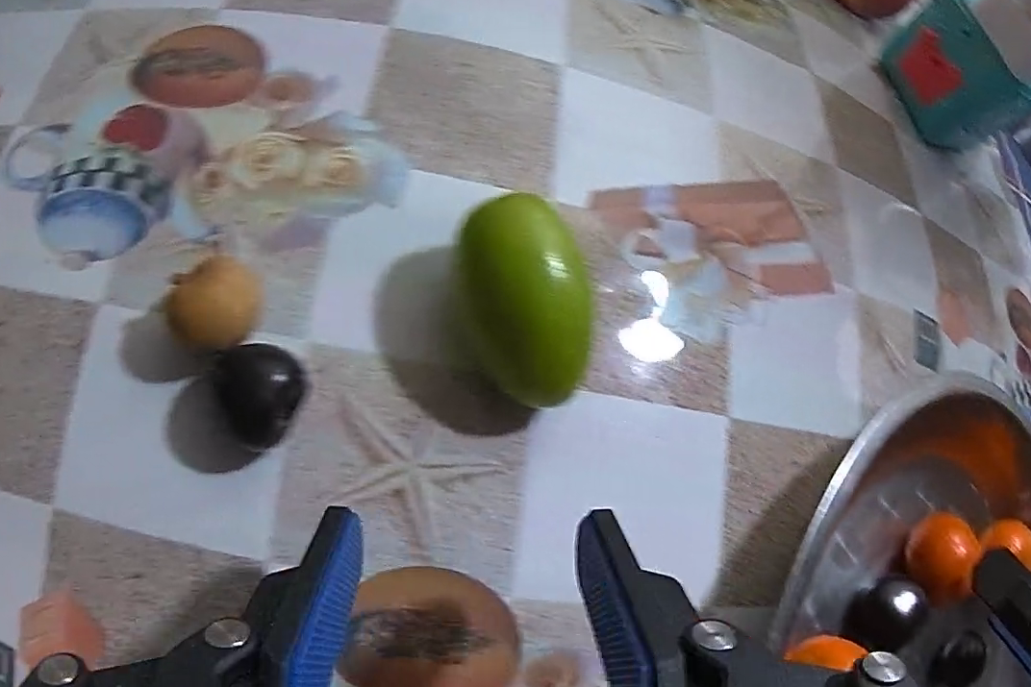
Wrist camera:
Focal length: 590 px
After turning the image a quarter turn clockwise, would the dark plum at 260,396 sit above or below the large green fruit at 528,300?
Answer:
above
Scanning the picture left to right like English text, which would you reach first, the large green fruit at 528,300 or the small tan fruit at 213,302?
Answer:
the small tan fruit
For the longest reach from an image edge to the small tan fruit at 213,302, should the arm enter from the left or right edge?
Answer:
right
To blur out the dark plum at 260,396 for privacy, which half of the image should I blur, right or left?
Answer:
left
